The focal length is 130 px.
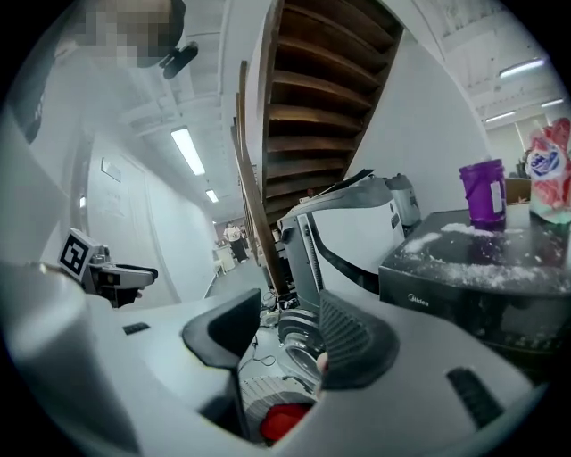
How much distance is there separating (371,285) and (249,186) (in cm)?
144.4

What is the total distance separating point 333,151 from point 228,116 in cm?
129.2

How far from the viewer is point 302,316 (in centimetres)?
38.9

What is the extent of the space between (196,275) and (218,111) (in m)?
2.655

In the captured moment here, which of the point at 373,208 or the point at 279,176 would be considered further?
the point at 279,176

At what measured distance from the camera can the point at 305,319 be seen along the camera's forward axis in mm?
372

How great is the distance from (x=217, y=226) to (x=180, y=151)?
3222 millimetres

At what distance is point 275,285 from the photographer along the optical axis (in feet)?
4.973

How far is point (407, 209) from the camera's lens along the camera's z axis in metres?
0.861

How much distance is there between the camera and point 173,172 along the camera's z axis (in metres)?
2.120

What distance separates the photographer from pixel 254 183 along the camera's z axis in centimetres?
147.5

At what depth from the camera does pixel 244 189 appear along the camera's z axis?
1.444m

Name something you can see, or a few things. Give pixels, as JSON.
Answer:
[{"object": "purple plastic cup", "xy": [484, 192]}, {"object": "black box-shaped appliance", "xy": [482, 278]}]

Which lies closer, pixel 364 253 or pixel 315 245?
pixel 364 253

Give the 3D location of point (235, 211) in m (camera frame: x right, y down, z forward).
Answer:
(-1.859, -0.516, 4.411)

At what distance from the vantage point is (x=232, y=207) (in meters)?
4.372

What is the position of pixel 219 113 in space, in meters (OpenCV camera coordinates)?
(-0.933, -1.475, 1.336)

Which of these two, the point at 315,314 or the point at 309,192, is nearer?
the point at 315,314
